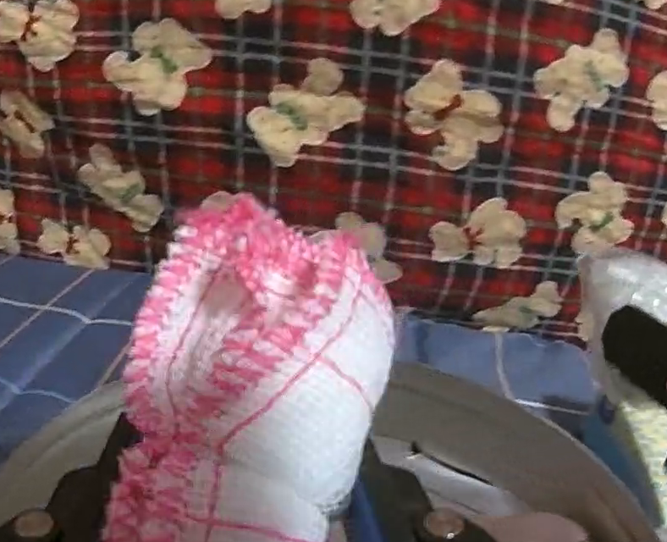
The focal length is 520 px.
[request] Would the point at (x=576, y=462) be farther from the viewpoint than the surface at (x=504, y=80)? Format: JSON
[reply] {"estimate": false}
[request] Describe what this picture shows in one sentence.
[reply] A gripper is holding up a bundled white cloth with pink stitched edging and thin pink lines, in front of a red plaid fabric with teddy bears on it and a blue checked fabric.
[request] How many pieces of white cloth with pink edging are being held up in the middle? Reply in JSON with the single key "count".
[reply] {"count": 1}
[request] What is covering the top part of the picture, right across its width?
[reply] It is a red plaid fabric printed with cream-coloured teddy bears.
[request] what is distance of the surface at (x=629, y=367) to the camera
In centimetres, please. Round it. Format: JSON
[reply] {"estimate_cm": 13}
